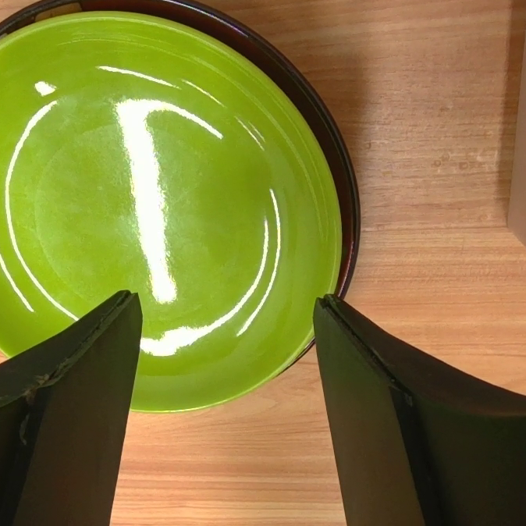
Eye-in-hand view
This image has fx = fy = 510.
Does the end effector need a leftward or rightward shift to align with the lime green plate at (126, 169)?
From what I can see, left.
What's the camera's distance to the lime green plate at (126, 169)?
I'd say 18 cm.
